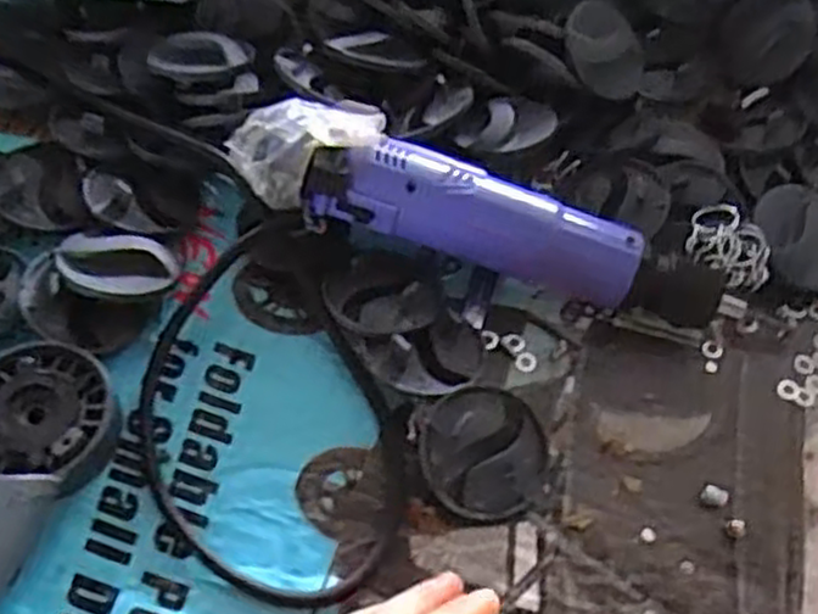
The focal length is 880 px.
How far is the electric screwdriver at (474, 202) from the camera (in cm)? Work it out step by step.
Edge pixels: (228, 140), (724, 280)
Actual span parallel to the image plane ≈ 25.2 cm
Span in pixels = √((724 - 228)² + (280 - 140)²) = 515 px
Depth = focal length · actual span / span in pixels = 880 · 25.2 / 515 = 43.1 cm
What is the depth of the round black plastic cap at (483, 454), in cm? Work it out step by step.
Edge pixels: (482, 386), (482, 523)
Actual span parallel to the image plane ≈ 6.0 cm
Span in pixels = 523 - 386 = 137 px
Depth = focal length · actual span / span in pixels = 880 · 6.0 / 137 = 38.5 cm
